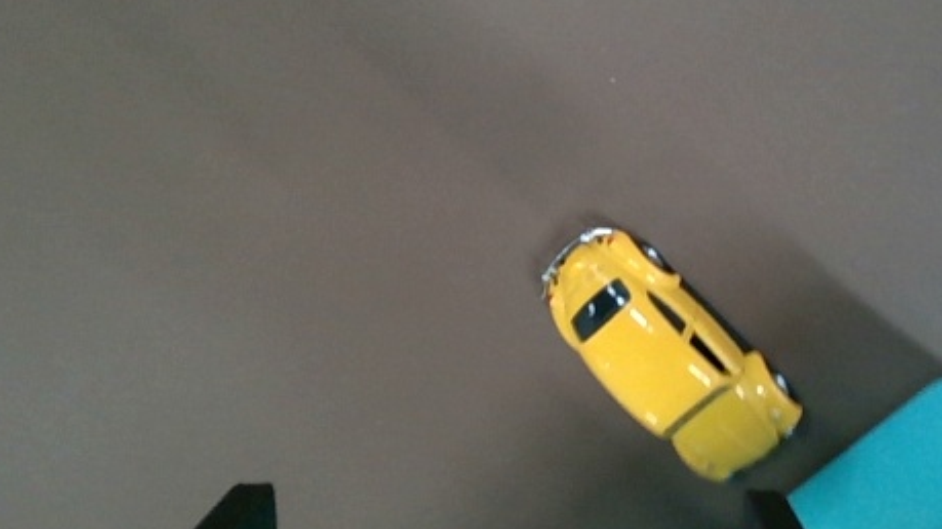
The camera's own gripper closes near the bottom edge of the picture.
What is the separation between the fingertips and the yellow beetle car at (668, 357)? 133 mm
